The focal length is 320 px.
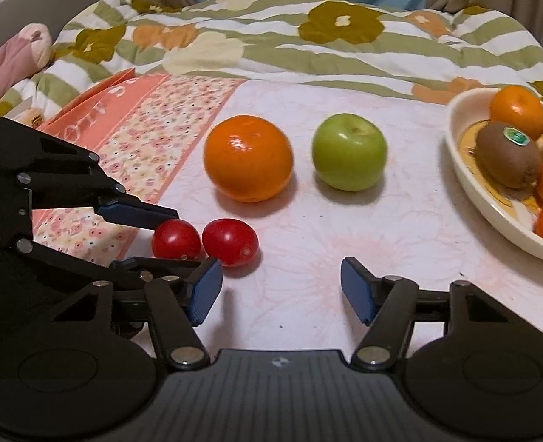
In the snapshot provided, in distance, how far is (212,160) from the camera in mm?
200

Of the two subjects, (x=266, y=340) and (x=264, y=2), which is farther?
(x=264, y=2)

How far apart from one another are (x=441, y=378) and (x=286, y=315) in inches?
5.15

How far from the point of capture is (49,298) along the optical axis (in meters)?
0.098

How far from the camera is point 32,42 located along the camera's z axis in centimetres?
65.1

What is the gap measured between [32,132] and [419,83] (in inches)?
28.52

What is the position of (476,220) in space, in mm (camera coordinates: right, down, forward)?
(146, 3, 192)

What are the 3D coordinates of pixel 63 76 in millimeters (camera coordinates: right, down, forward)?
(-625, -410, 720)

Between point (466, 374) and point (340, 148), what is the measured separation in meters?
0.165

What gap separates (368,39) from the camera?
2.296 ft

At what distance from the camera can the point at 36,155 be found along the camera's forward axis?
0.432 ft

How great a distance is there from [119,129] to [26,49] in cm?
79.8

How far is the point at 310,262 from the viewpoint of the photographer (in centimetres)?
19.2

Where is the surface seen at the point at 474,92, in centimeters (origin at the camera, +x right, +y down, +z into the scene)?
(18.9, -11.4, 23.2)

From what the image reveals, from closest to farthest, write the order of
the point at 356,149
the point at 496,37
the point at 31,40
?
the point at 356,149
the point at 31,40
the point at 496,37

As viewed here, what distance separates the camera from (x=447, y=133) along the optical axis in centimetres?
20.0

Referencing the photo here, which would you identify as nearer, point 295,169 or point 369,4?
point 295,169

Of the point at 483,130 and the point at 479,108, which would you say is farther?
the point at 479,108

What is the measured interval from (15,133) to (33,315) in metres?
0.103

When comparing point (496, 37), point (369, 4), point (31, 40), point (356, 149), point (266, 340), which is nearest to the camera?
point (266, 340)

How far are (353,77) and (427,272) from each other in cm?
57.2

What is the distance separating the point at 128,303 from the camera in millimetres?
91

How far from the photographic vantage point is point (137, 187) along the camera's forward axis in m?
0.246
